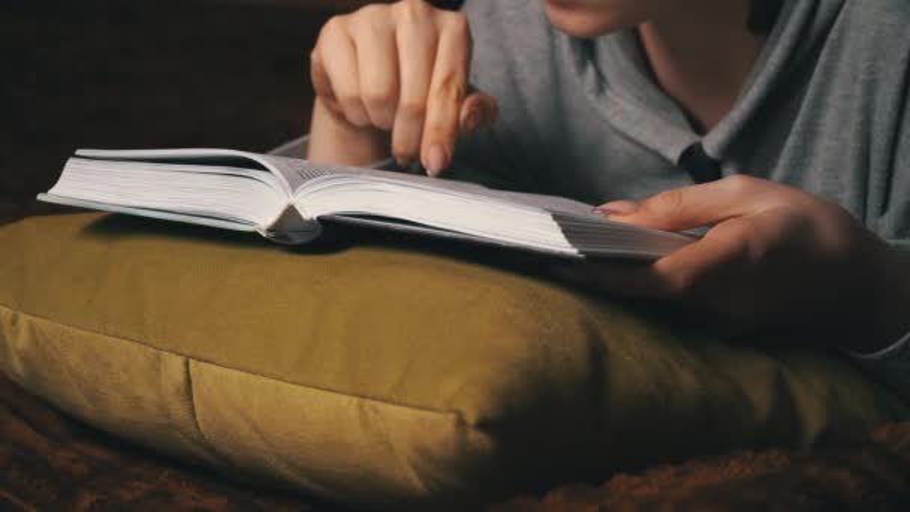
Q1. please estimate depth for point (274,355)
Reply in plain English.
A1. Point (274,355) lies at roughly 65.0 cm from the camera.

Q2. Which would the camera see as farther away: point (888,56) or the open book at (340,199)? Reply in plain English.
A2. Comparing how far point (888,56) and the open book at (340,199) are from the camera, the farther is point (888,56).

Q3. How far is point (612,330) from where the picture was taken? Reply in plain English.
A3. In camera coordinates, point (612,330) has a depth of 65.9 cm.

